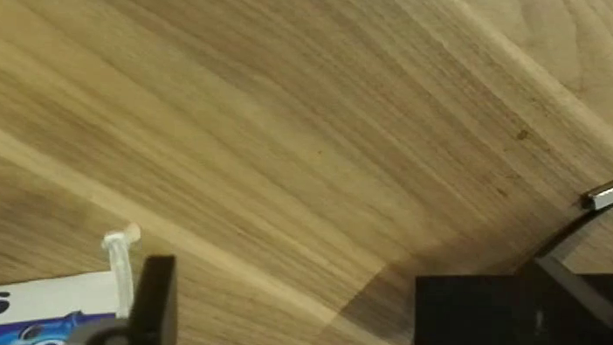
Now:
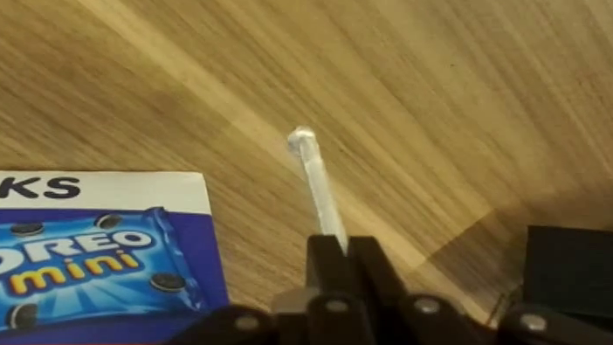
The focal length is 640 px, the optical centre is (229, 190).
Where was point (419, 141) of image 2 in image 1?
[307, 217]
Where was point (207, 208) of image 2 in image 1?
[117, 307]
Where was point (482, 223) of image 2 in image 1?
[380, 277]
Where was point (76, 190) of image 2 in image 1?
[6, 305]
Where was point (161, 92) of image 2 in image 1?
[71, 209]
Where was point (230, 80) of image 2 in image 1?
[129, 192]
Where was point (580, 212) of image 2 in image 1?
[465, 256]
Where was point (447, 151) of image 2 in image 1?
[333, 222]
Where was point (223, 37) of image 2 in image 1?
[116, 159]
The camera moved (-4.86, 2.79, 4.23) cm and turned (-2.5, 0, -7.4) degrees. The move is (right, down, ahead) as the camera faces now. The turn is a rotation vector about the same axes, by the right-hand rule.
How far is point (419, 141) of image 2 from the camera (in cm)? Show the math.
Same point in image 1: (307, 217)
Lens distortion: small
Corrected for the turn = (307, 217) rotated by (2.5, 0, 7.4) degrees = (305, 199)
Shift in x = 305 - 419 = -114 px
Pixels from centre = 305 - 229 = 76 px
Depth = (focal length * move right - pixels from centre * move ahead) / shift = (640 * (-4.86) - 76 * 4.23) / (-114) = (-3110.4 - 321.48) / (-114) = -3431.88 / (-114) = 30.1 cm
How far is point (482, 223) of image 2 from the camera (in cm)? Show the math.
Same point in image 1: (380, 277)
Lens distortion: small
Corrected for the turn = (380, 277) rotated by (2.5, 0, 7.4) degrees = (369, 267)
Shift in x = 369 - 482 = -113 px
Pixels from centre = 369 - 229 = 140 px
Depth = (focal length * move right - pixels from centre * move ahead) / shift = (640 * (-4.86) - 140 * 4.23) / (-113) = (-3110.4 - 592.2) / (-113) = -3702.6 / (-113) = 32.8 cm
